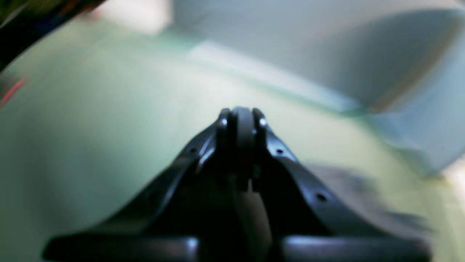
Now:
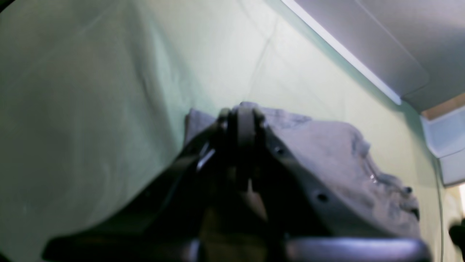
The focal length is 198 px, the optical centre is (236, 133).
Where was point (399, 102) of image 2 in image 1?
[356, 107]
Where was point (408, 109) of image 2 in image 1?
[368, 111]
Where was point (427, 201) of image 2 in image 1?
[415, 205]
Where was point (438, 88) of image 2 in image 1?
[388, 84]
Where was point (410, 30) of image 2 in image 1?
[338, 42]
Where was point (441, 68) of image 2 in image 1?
[382, 66]
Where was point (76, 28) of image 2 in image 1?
out of view
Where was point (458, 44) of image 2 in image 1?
[386, 41]
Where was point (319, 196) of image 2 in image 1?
on the gripper
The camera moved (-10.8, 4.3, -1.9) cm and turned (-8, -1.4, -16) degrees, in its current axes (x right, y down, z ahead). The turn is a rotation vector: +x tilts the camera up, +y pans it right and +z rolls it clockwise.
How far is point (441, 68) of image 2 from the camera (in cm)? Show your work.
Same point in image 1: (382, 66)
Lens distortion: too large to triangulate
Depth by eye: about 58.6 cm
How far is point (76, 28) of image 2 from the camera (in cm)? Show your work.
Same point in image 1: out of view, so can't triangulate
Depth by eye: about 25.2 cm
